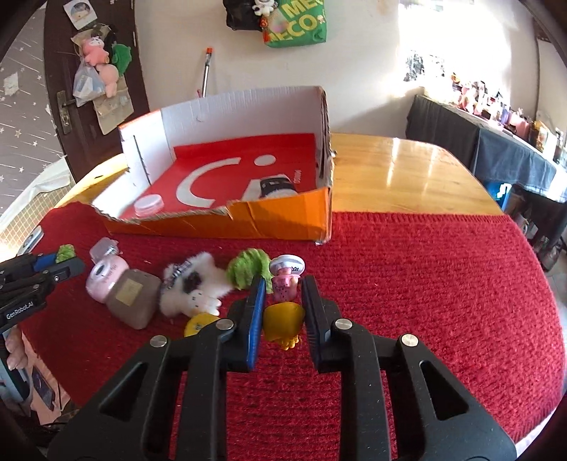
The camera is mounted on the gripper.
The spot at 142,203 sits 23.6 centimeters from the camera.
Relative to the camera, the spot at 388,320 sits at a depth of 12.9 centimeters.
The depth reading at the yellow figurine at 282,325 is 9.5 centimeters.
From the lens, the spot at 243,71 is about 106.1 centimeters away.
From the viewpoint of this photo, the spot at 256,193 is 25.3 centimeters away.
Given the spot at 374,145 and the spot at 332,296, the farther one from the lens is the spot at 374,145.
